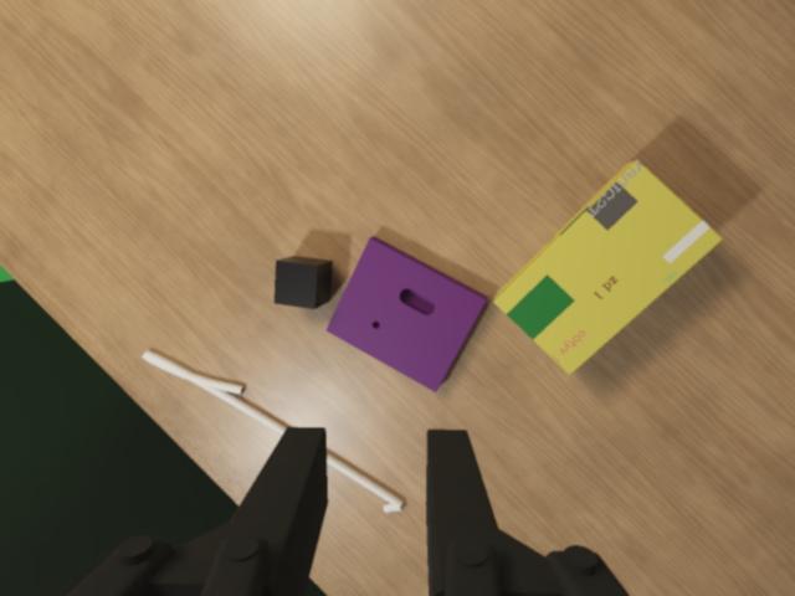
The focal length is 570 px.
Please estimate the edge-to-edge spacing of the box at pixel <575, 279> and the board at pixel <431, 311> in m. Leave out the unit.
0.007

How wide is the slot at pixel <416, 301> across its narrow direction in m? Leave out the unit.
0.011

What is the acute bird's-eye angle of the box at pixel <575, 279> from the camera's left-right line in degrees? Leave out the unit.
48

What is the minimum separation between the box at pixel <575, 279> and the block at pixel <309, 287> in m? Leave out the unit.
0.121

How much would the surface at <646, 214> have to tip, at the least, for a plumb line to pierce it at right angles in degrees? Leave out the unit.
0

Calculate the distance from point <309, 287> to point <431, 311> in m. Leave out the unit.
0.087

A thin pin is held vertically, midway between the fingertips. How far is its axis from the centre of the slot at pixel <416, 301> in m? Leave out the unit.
0.048

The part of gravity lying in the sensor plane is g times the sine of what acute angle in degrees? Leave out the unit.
17

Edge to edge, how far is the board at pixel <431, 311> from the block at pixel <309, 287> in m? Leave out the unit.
0.009

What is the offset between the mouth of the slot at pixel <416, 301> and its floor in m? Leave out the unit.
0.009

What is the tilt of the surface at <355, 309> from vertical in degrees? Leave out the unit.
90

